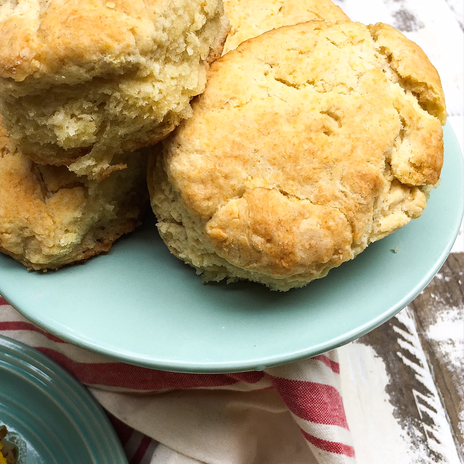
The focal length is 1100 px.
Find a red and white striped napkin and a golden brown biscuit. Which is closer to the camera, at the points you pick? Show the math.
Red and white striped napkin: at (150, 411), depth: about 42.1 cm
Golden brown biscuit: at (301, 153), depth: about 34.8 cm
Comparison: 34.8 < 42.1
Answer: golden brown biscuit
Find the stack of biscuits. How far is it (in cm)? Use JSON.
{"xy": [207, 107], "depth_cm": 35.7}
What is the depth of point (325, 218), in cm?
34.4
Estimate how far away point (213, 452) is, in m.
0.414
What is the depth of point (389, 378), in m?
0.471
